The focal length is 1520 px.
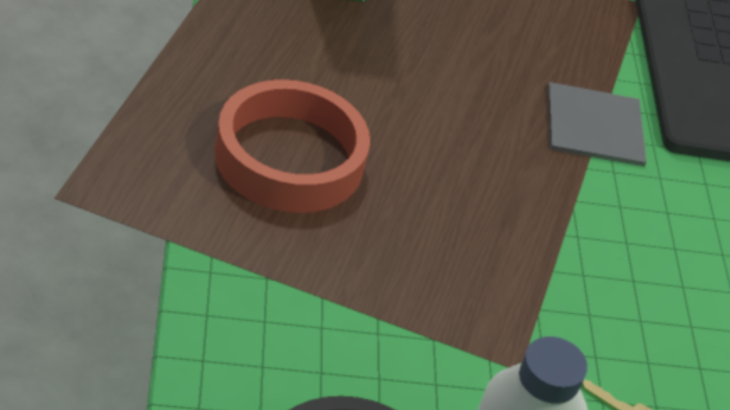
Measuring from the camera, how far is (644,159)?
99.8 cm

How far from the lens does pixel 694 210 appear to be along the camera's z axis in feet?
3.211

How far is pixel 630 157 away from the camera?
3.269 ft

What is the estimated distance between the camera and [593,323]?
0.892 m

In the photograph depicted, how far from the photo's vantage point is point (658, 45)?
3.536 feet

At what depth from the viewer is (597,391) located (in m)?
0.851

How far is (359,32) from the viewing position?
1.042m
